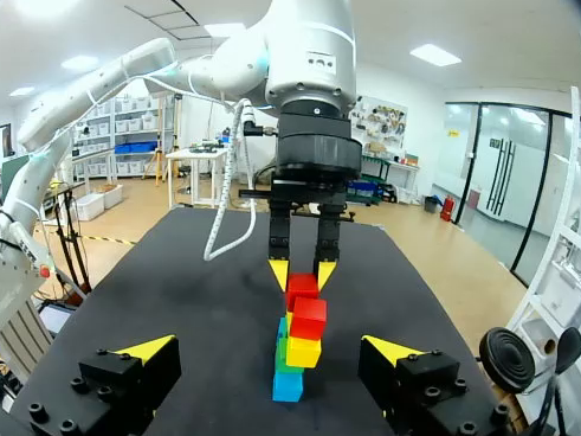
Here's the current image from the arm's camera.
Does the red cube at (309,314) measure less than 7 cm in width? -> Yes.
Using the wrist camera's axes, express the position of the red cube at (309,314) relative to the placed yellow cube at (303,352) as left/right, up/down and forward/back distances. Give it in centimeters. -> Right 0.4 cm, up 3.9 cm and back 0.3 cm.
